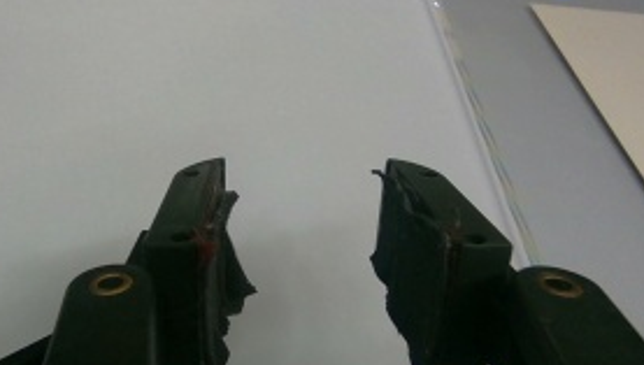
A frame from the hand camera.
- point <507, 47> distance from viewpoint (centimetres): 25
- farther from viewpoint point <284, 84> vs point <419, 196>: point <284, 84>
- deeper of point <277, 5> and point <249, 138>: point <277, 5>
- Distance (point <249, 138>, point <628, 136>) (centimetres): 16
